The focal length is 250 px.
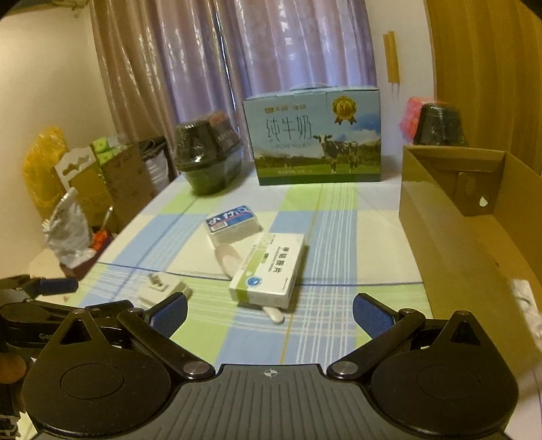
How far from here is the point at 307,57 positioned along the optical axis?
113.8 cm

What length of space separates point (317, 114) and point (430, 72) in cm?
40.4

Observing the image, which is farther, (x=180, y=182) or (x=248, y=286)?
(x=180, y=182)

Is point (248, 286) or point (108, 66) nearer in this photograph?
point (248, 286)

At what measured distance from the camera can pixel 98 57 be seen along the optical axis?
1.237 metres

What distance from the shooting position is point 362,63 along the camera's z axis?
42.57 inches

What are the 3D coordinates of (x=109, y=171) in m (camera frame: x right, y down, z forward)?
(-0.769, -0.298, 1.016)

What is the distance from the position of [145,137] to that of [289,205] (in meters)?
1.653

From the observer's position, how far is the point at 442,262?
215 mm

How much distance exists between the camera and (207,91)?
1.341 meters

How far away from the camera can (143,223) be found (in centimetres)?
53.8

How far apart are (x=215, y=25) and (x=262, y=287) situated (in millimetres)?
1511

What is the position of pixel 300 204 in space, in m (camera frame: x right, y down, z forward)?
(0.060, -0.056, 0.489)

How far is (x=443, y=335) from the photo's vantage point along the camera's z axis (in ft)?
0.205

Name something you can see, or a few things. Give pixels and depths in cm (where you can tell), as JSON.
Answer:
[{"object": "cardboard box", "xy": [474, 230]}, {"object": "white spoon", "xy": [229, 259], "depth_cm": 37.3}]

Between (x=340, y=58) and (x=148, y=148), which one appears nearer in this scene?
(x=340, y=58)

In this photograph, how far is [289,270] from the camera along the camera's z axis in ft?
1.014

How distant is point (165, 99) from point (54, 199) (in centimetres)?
94.0
